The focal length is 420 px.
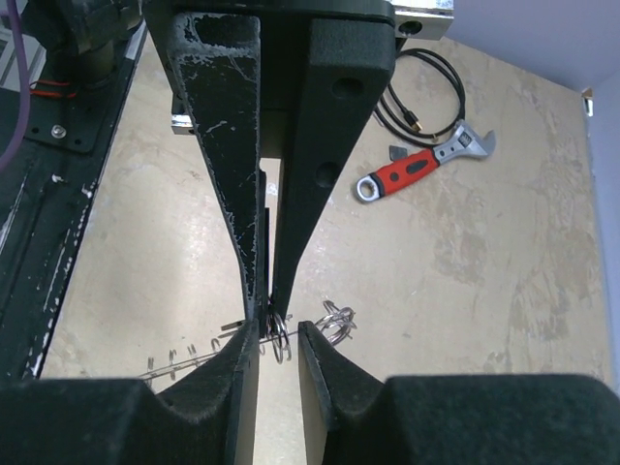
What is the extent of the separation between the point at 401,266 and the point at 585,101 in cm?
52.7

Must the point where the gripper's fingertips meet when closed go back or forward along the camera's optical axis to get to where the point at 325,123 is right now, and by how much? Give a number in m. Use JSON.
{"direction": "back", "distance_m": 0.031}

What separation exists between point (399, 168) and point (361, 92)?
455 mm

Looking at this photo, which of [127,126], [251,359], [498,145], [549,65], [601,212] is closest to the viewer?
[251,359]

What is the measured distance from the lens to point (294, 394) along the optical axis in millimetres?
434

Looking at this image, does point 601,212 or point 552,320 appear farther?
point 601,212

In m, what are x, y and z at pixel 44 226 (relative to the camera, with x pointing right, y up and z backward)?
(-0.256, 0.006, -0.388)

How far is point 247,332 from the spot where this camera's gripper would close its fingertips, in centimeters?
2.8

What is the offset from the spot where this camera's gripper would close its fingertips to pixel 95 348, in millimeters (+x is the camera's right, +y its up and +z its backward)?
(-190, -80, -230)

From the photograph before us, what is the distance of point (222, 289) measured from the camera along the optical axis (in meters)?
0.44

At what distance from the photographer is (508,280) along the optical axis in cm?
58.5

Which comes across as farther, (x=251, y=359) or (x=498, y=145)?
(x=498, y=145)

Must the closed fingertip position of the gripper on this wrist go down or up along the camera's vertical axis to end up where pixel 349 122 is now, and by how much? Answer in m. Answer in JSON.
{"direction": "up", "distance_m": 0.058}

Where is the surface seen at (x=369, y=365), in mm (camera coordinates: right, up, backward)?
(66, -149, -474)

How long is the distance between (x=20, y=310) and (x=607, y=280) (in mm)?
773

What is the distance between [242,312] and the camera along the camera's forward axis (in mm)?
438

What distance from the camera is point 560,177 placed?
2.249 feet

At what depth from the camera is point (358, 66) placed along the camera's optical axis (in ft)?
0.33

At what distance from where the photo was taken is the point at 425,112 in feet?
2.02

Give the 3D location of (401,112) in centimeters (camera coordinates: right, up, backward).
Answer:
(12.7, 16.7, -59.8)

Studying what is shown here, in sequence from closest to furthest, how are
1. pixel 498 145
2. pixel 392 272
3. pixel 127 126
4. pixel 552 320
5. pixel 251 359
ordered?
pixel 251 359
pixel 127 126
pixel 392 272
pixel 552 320
pixel 498 145

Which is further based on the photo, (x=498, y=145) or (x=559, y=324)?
(x=498, y=145)

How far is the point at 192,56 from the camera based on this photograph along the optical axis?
0.315 ft

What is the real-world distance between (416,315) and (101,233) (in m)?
0.37

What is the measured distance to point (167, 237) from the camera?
43.2 centimetres

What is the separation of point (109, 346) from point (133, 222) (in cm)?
12.5

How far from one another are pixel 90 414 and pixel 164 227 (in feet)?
1.40
